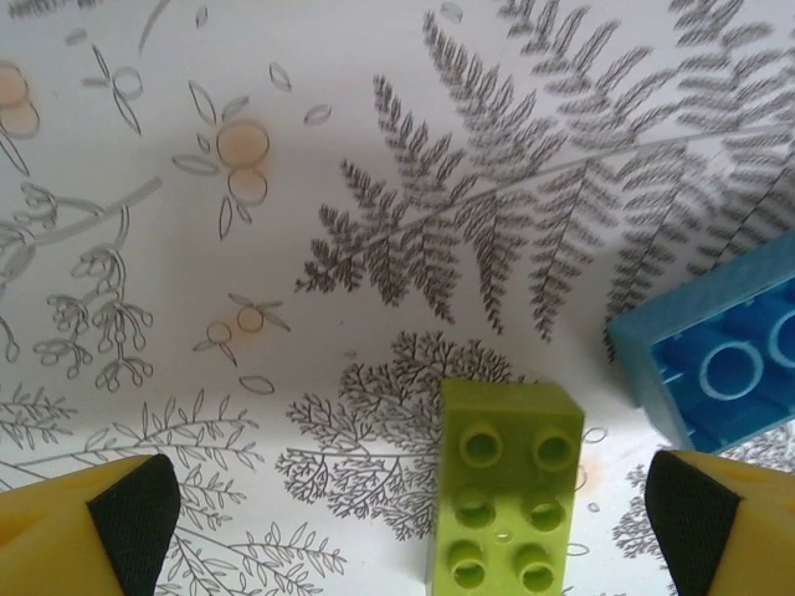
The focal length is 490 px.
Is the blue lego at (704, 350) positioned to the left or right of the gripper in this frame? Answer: The answer is right.
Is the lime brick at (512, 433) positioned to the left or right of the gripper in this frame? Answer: The answer is right.
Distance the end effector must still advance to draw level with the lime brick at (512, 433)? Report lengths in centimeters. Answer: 1.7 centimeters or so.
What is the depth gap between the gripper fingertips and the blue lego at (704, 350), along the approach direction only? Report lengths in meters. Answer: Approximately 0.019 meters.
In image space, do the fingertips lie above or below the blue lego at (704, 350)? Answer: In the image, the fingertips are below the blue lego at (704, 350).
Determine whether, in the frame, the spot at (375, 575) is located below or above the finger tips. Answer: In the frame, the spot at (375, 575) is below the finger tips.
